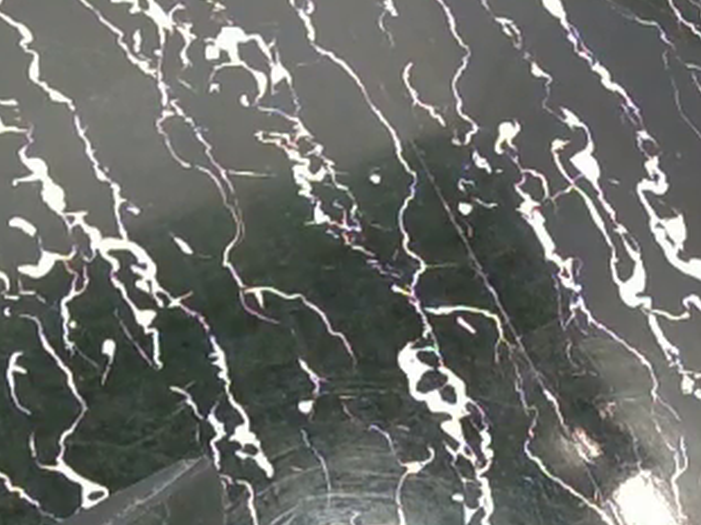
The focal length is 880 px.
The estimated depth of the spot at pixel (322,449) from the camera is 40.4 centimeters.
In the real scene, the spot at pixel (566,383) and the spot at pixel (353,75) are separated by 19.7 centimeters, point to point.
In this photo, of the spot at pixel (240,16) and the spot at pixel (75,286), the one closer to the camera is the spot at pixel (75,286).
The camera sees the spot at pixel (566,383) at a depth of 43.7 centimeters.
